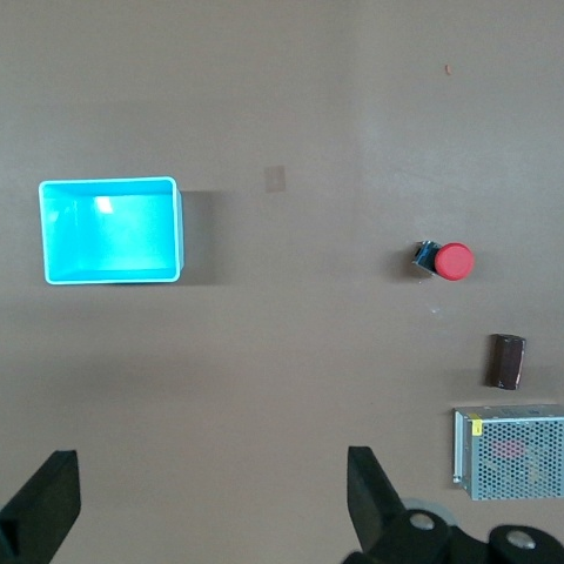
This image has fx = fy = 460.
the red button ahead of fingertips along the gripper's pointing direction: 30.2 centimetres.
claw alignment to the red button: Right 22.2 centimetres, up 6.2 centimetres.
